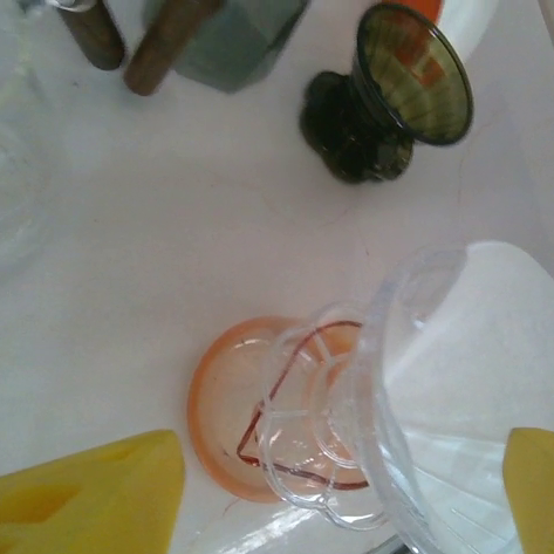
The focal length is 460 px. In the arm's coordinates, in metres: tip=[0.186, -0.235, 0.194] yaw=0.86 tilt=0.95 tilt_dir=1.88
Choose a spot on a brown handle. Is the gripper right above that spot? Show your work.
Brown handle: at (179, 18)
Going straight down, the gripper lands at: (135, 442)
Gap right in the image ≈ -0.022 m, ignoring height (the point only appears right of the landing spot because of the viewpoint)
Gap up in the image ≈ 0.191 m
Image right, in the arm's axes = (cos(yaw), sin(yaw)) = (cos(0.86), sin(0.86)) = (0.652, 0.758)
Image up, in the arm's axes = (-sin(yaw), cos(yaw)) = (-0.758, 0.652)
Move = gap right × image right + gap up × image up = -0.022 × (0.652, 0.758) + 0.191 × (-0.758, 0.652) = (-0.159, 0.108) m
New position = tip + move = (0.186, -0.235) + (-0.159, 0.108) = (0.027, -0.127) m
Distance to move = √((-0.159)² + 0.108²) = 0.192 m
Lined up (within 0.02 m)? 0.192 ≥ 0.02, so no
